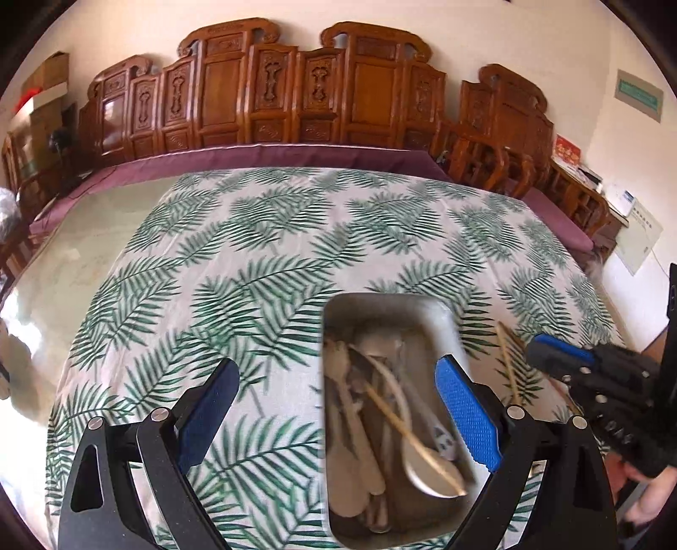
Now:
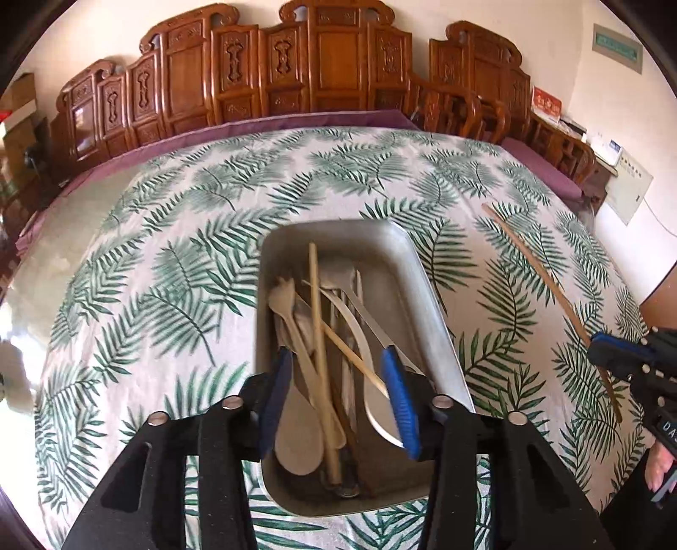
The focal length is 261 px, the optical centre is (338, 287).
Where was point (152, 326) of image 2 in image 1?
[193, 368]
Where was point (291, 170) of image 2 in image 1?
[332, 217]
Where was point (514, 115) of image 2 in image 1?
[536, 164]
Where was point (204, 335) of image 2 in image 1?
[251, 385]
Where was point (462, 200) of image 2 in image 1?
[488, 265]
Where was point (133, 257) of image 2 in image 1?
[168, 286]
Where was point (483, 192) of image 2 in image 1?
[507, 256]
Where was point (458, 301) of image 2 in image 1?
[480, 369]
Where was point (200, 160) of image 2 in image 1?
[237, 188]
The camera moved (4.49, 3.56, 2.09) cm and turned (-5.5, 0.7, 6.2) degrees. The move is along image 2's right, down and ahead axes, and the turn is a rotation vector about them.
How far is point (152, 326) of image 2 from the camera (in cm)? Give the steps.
Match in image 1: (193, 368)
Lens distortion: too large to triangulate
Depth ≈ 20.6 cm
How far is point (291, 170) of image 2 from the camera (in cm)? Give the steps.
Match in image 1: (332, 217)
Lens distortion: too large to triangulate
Depth ≈ 38.2 cm
